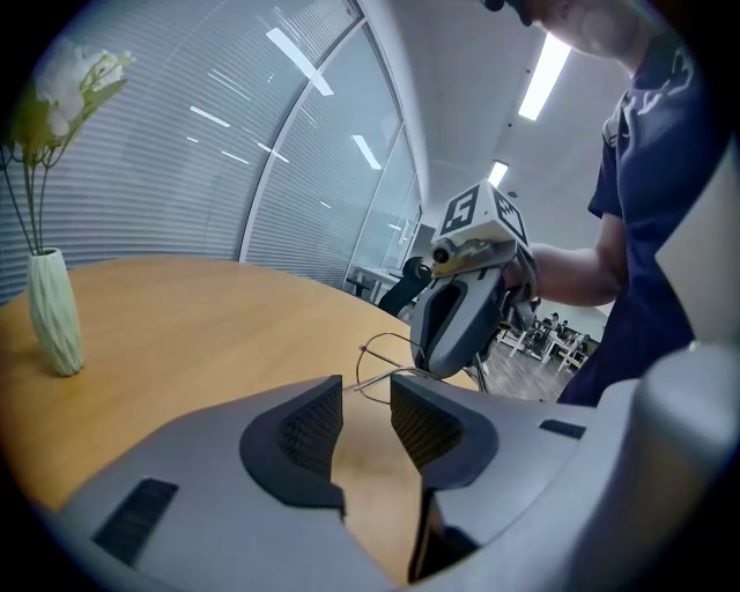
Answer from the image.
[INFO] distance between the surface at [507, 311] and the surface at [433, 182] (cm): 402.8
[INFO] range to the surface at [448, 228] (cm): 17.8
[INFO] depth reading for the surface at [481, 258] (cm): 14.5
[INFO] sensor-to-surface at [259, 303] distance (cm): 36.7
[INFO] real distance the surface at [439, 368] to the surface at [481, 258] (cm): 10.8
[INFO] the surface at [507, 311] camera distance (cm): 15.1
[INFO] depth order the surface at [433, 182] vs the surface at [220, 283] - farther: surface at [433, 182]
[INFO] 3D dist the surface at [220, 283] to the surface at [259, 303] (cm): 13.8
